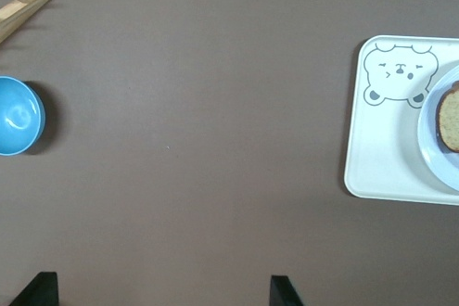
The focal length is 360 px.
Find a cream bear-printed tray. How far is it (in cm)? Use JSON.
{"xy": [400, 68], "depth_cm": 58.3}
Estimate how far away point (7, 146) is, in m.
0.65
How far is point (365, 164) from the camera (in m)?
0.61
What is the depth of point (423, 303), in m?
0.62
